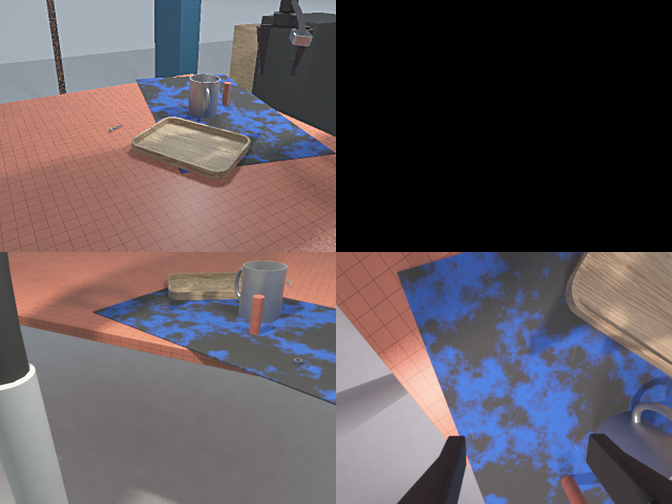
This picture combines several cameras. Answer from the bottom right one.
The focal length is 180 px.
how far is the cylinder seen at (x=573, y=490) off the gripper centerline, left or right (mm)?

92mm right

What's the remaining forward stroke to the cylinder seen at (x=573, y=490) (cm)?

12.2cm

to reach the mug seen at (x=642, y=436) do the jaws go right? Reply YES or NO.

YES

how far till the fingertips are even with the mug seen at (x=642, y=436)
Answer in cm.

9.6cm

